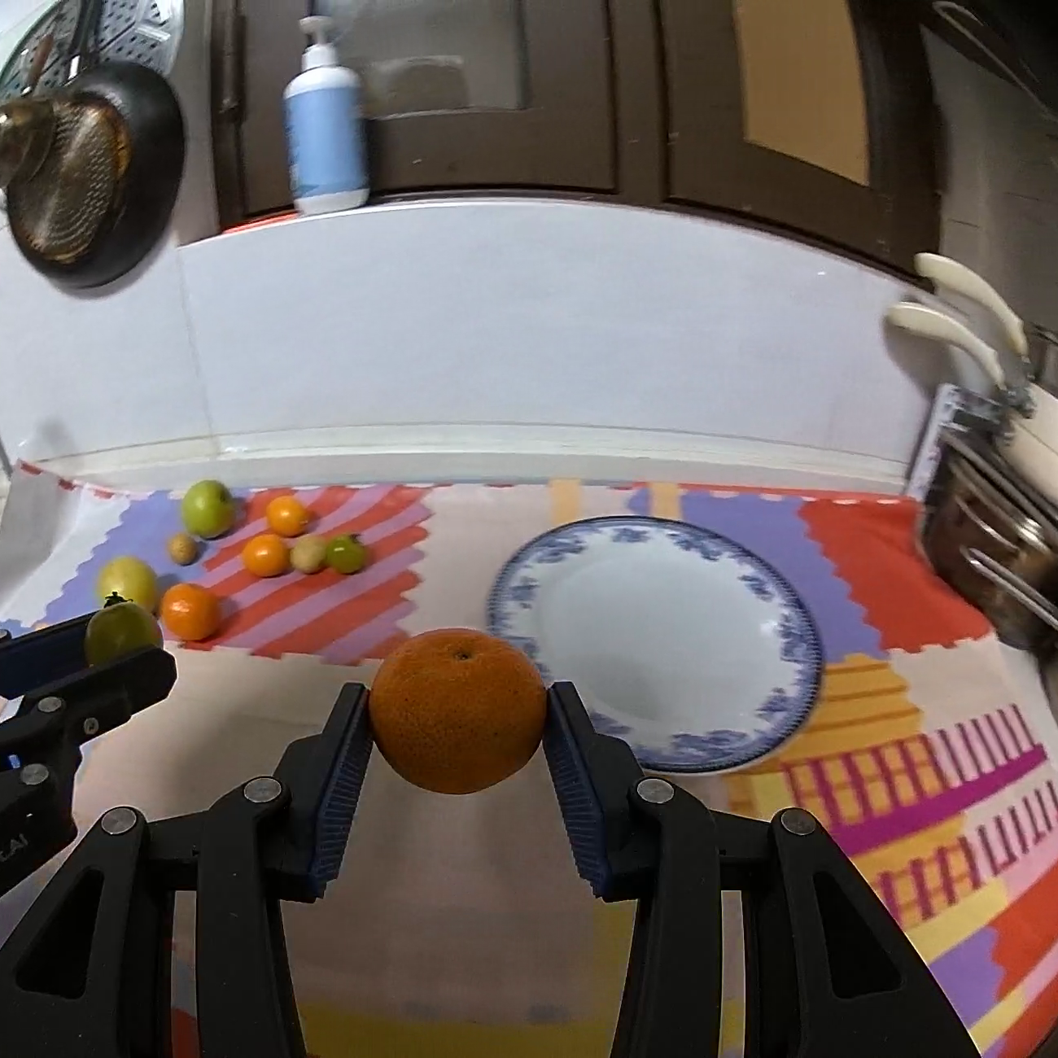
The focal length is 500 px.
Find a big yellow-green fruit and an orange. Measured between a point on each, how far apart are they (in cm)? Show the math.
Big yellow-green fruit: pixel (126, 578), depth: about 28.9 cm
Orange: pixel (456, 699), depth: about 9.9 cm
Gap in the image plane: about 22.5 cm
Depth gap = 28.9 - 9.9 = 19.0 cm
Distance = sqrt(gap in the image plane^2 + depth gap^2) = sqrt(22.5^2 + 19.0^2) = 29.4 cm
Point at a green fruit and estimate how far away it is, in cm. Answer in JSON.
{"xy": [207, 509], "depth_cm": 36.9}
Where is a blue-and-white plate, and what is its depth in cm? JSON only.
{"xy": [687, 648], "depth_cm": 27.5}
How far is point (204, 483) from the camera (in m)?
0.376
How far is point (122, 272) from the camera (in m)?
0.314
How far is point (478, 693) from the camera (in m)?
0.099
